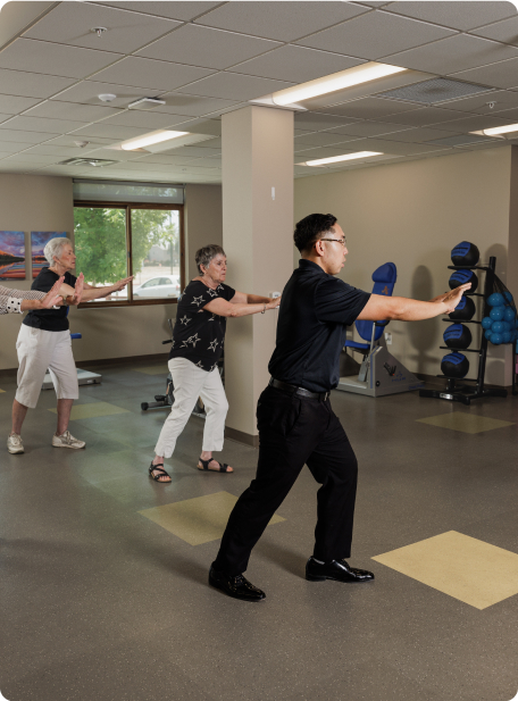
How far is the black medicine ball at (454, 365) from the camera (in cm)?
694.1
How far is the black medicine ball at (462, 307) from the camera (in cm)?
687.5
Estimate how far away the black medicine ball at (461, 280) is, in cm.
676.2
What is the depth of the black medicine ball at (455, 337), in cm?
692.2
